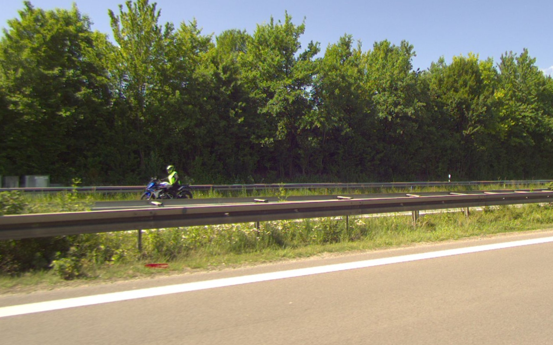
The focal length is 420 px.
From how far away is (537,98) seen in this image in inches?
1838

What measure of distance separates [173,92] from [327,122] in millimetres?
11311

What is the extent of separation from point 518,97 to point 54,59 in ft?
147

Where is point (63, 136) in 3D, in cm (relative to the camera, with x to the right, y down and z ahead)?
(-1313, -219, 2750)

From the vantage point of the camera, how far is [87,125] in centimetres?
2685

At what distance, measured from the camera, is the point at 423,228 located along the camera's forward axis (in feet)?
29.8

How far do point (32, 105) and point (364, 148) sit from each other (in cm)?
2354

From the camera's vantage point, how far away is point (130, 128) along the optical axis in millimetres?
28047

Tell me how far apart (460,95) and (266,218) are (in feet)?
119

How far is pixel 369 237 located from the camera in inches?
316

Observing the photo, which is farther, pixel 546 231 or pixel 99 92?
pixel 99 92

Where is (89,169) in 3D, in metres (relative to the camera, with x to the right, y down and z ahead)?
(-11.42, -0.21, 27.19)

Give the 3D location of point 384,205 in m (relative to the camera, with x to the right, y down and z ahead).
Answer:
(2.30, 0.68, 8.79)

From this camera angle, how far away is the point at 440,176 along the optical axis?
39006 millimetres

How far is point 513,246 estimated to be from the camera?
7253 mm

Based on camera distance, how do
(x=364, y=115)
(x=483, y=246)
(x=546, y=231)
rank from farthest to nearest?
(x=364, y=115), (x=546, y=231), (x=483, y=246)

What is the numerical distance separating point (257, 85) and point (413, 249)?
28572 millimetres

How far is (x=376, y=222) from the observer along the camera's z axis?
9128mm

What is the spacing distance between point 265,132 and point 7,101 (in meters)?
15.2

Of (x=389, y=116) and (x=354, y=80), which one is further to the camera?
(x=389, y=116)

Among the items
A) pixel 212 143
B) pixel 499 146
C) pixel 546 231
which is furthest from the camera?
pixel 499 146

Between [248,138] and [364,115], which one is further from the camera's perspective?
[364,115]

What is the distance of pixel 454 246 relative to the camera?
23.7 feet
